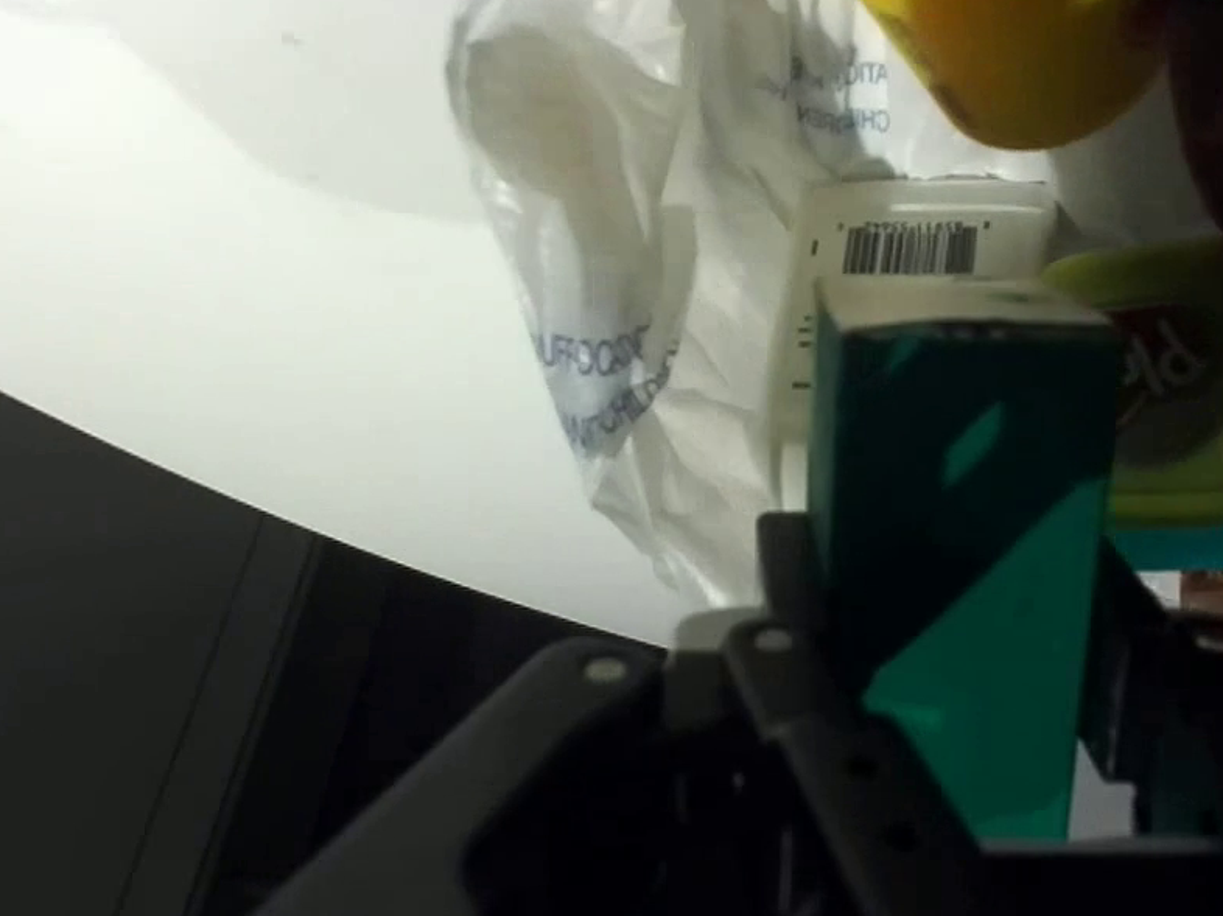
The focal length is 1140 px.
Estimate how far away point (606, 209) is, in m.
0.173
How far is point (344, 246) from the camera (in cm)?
32.2
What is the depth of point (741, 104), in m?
0.217
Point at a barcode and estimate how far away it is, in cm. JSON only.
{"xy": [893, 248], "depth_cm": 23.0}
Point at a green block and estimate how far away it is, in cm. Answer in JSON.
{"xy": [962, 364], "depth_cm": 13.4}
